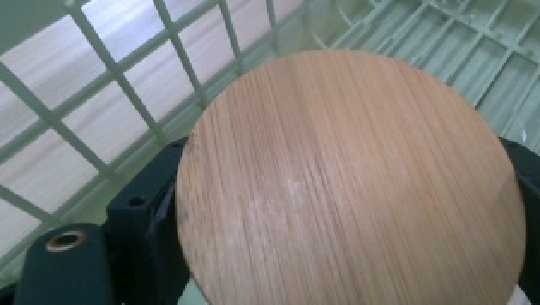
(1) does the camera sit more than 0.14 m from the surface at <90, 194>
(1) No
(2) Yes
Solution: 2
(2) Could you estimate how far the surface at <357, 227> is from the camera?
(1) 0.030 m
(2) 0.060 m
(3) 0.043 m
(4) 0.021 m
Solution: 2
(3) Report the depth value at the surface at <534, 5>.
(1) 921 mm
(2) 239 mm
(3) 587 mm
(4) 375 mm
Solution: 2
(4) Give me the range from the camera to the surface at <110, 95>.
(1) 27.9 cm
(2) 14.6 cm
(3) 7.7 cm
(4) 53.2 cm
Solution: 1
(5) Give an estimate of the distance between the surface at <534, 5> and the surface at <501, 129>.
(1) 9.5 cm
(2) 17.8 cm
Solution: 1
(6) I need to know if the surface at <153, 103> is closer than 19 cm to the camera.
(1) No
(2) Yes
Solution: 1
